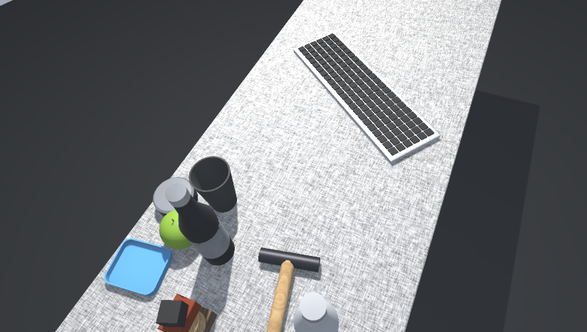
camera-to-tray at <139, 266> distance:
0.68 m
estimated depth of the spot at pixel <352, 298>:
0.62 m
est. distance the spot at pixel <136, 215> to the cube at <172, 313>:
1.23 m
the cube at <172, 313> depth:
0.50 m
